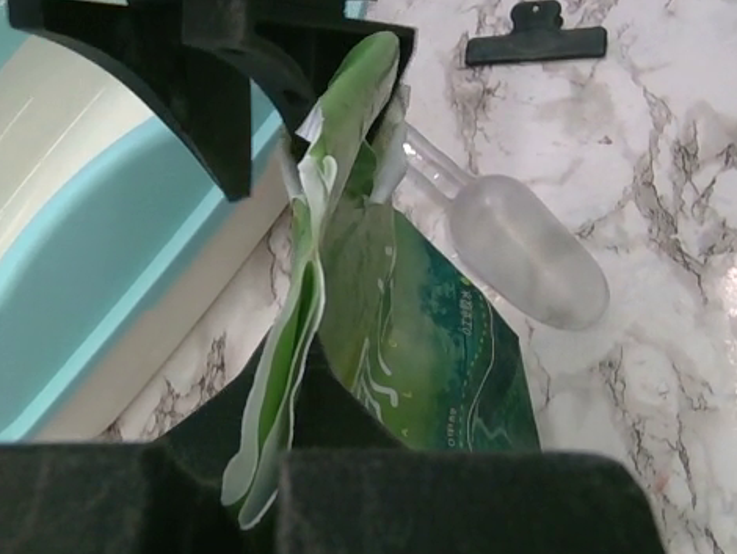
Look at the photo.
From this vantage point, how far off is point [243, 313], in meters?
approx. 0.459 m
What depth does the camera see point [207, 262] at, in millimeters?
approx. 420 mm
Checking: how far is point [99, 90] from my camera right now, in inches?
approx. 23.6 in
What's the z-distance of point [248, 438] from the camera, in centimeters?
approx. 8.3 cm
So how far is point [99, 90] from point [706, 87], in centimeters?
approx. 53.2 cm
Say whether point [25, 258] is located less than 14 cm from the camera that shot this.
no
